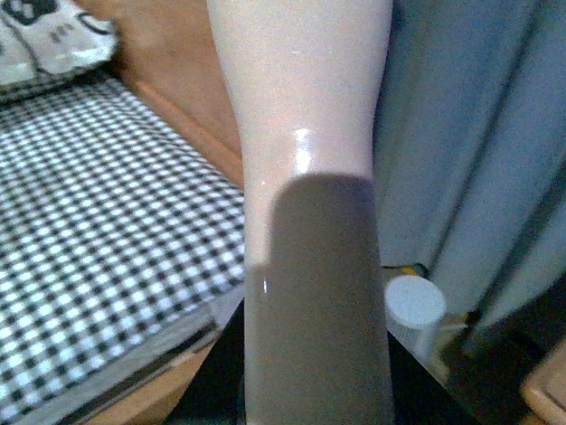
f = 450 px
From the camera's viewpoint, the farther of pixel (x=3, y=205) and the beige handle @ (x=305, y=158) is pixel (x=3, y=205).
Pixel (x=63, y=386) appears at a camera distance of 0.410 metres.
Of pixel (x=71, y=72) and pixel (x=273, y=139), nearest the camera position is pixel (x=273, y=139).
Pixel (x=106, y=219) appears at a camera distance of 0.563 metres.
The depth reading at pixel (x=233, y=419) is 0.065 metres.
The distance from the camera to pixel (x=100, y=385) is 0.414 metres.
